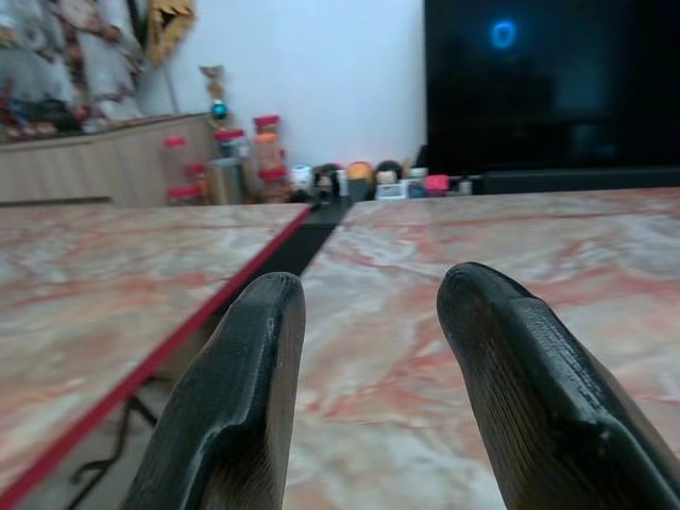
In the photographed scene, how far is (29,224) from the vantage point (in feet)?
3.238

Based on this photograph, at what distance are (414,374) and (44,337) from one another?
42.2cm

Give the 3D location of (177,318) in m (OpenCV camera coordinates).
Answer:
(-0.191, 0.070, 0.499)

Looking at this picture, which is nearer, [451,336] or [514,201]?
[451,336]

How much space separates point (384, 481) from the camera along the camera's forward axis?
0.875 feet

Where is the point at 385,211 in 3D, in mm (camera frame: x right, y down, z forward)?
(82, -88, 835)

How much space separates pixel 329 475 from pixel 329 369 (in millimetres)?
110

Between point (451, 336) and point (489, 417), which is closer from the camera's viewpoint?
point (489, 417)

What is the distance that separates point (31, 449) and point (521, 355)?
397 millimetres

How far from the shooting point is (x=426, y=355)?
15.00 inches

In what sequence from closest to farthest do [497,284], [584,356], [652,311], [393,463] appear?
[584,356], [497,284], [393,463], [652,311]

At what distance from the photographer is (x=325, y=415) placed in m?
0.325

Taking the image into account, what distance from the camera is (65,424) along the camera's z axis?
13.79 inches

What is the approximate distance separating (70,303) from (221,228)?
31.0 centimetres

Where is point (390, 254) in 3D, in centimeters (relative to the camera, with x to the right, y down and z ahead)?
(6.7, -0.4, 60.9)

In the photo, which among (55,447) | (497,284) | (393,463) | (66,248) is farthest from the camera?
(66,248)

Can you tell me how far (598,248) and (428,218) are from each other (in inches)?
11.42

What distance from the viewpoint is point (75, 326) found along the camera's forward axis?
0.505 m

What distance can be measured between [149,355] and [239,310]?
409mm

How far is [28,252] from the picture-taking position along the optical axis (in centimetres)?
81.4

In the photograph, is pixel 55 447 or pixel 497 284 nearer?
pixel 497 284

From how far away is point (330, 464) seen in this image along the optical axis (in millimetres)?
283

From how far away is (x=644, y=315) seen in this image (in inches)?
15.82
